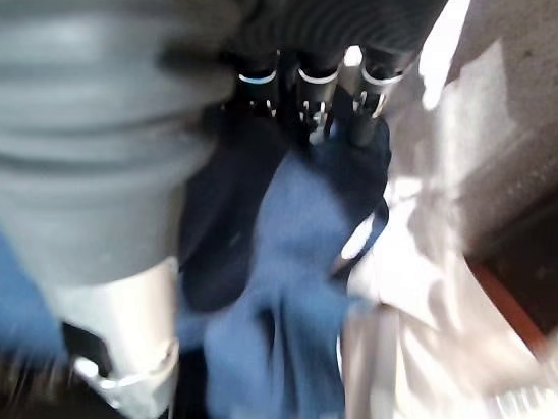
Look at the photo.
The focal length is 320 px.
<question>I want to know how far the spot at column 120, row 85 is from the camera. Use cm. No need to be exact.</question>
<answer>5 cm</answer>
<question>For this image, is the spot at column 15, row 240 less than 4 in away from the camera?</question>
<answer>yes</answer>
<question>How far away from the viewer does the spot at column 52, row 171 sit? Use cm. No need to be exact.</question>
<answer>5 cm</answer>
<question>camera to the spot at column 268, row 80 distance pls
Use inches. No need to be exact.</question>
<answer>5 in</answer>
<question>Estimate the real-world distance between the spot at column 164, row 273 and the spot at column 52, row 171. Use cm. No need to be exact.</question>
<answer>3 cm</answer>
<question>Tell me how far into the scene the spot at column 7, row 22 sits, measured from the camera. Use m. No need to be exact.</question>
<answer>0.04 m</answer>
